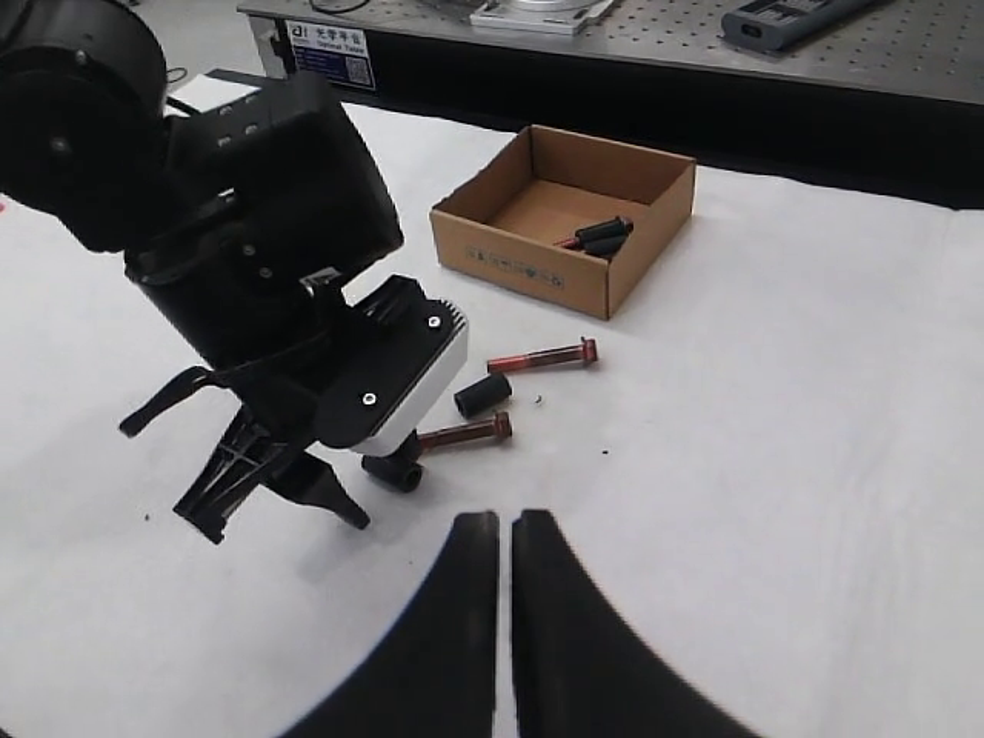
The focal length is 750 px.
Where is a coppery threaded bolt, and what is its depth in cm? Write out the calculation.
Position in the image: (497, 429)
Endpoints: (423, 448), (510, 423)
Apparent size = √((510 − 423)² + (448 − 423)²) = 91 px
True size ≈ 5.6 cm
Depth = focal length × true size ÷ apparent size = 750 × 5.6 ÷ 91 = 46.2 cm
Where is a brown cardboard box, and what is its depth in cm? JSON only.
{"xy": [555, 183], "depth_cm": 66.3}
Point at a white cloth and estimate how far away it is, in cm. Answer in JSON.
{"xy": [777, 515], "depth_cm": 40.8}
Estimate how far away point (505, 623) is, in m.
0.093
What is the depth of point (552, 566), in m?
0.092
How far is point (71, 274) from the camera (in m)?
0.638
